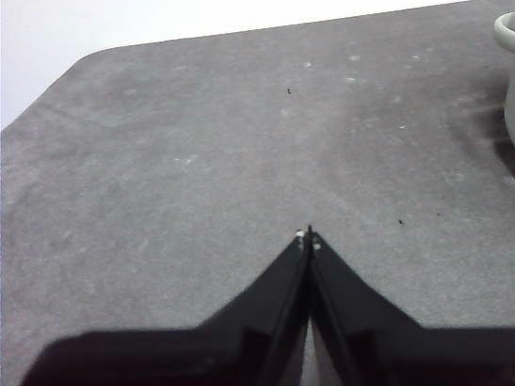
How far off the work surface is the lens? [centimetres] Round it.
22 centimeters
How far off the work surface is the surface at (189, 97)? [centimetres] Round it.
0 centimeters
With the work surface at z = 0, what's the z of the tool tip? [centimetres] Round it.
12 centimeters
